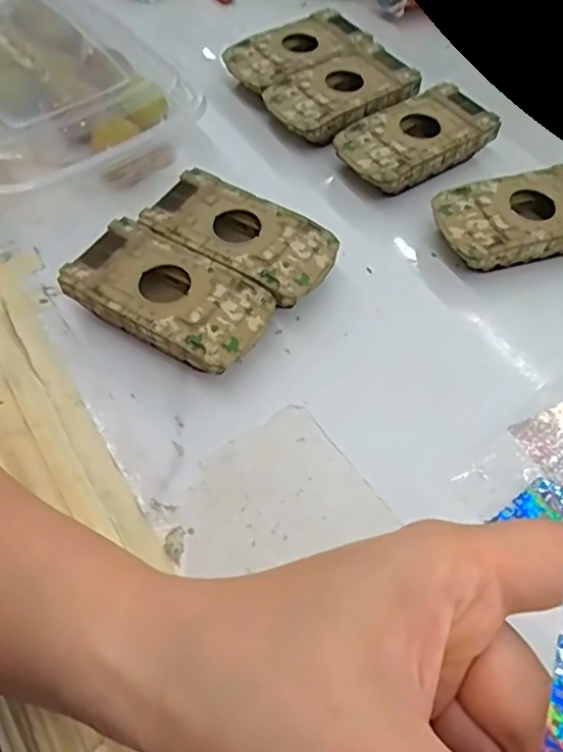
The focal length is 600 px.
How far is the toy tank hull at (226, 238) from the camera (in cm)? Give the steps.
Opposite edges: (172, 188), (323, 280)
Real span ≈ 9.3 cm
Span in the image = √((323 - 172)² + (280 - 188)²) = 177 px
Distance = focal length · real span / span in the image = 600 · 9.3 / 177 = 31.5 cm
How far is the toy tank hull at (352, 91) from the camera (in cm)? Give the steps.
Opposite edges: (281, 123), (403, 62)
Real span ≈ 8.8 cm
Span in the image = √((403 - 281)² + (123 - 62)²) = 136 px
Distance = focal length · real span / span in the image = 600 · 8.8 / 136 = 38.8 cm
